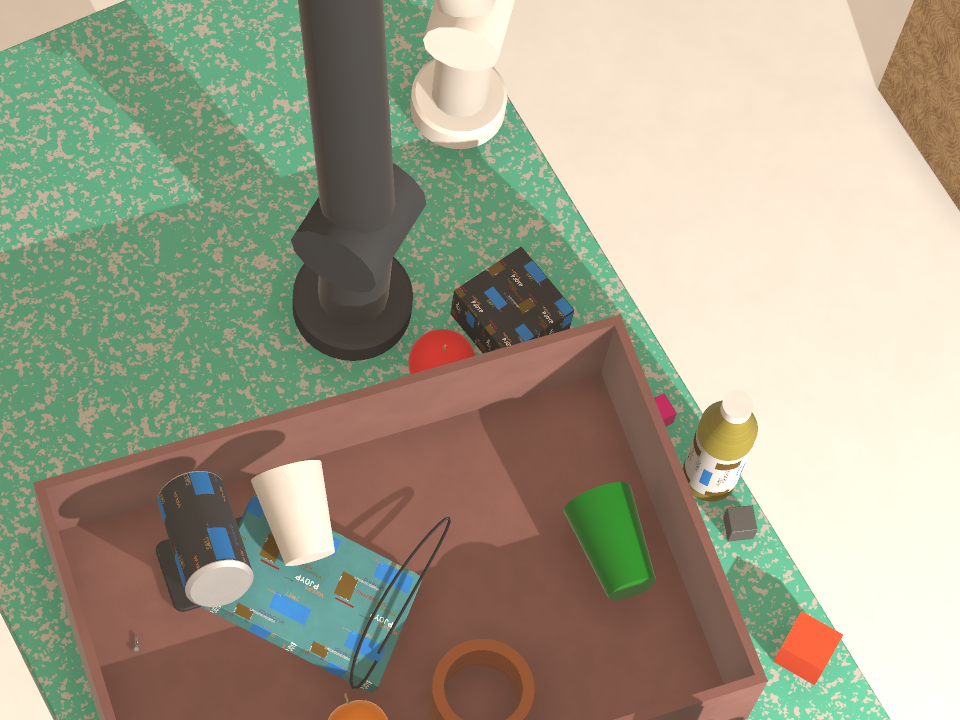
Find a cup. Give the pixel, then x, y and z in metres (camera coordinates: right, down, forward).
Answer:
[612,539], at (0.130, 0.176, 2.730)

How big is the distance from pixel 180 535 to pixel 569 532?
0.407 metres

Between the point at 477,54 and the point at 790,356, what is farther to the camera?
the point at 790,356

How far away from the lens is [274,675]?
2.713m

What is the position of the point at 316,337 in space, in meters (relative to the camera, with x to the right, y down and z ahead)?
(-0.166, -0.023, 2.835)

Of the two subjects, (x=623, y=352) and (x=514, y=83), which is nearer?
(x=623, y=352)

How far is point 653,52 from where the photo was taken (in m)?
4.051

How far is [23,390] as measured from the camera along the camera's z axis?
282.0 cm

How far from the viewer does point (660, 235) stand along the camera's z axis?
3928mm

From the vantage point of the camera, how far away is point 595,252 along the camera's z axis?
293.5cm

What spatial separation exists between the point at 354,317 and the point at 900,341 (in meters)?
1.280

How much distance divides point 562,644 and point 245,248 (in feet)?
1.760

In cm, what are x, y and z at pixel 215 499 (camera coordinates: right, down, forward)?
(-25.2, 13.3, 265.7)

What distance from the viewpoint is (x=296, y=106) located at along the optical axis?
2.981m

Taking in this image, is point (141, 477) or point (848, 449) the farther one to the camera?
point (848, 449)

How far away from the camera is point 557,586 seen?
2774 mm

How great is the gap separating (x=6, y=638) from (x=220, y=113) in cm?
95.4

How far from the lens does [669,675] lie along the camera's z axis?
9.003 feet
